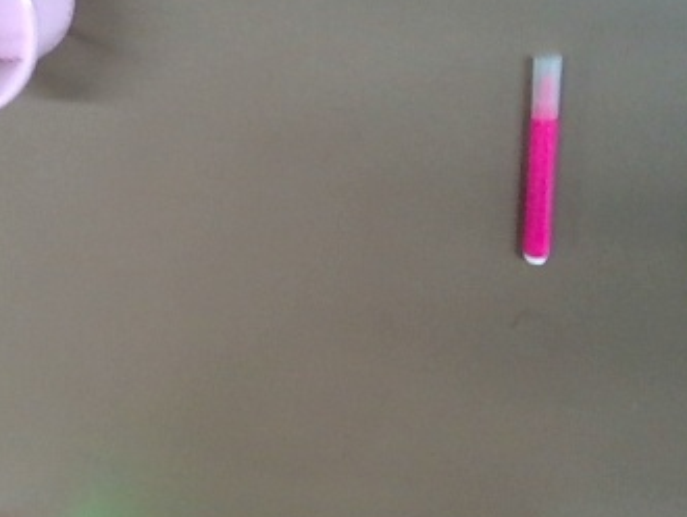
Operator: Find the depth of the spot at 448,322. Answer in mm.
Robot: 565
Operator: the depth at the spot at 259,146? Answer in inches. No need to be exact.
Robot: 20
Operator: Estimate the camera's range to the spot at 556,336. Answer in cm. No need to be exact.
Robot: 58
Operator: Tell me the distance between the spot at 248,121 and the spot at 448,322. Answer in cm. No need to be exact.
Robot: 19
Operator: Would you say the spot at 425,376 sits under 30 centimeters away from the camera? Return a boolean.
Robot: false
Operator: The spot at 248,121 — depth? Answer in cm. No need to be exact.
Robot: 49
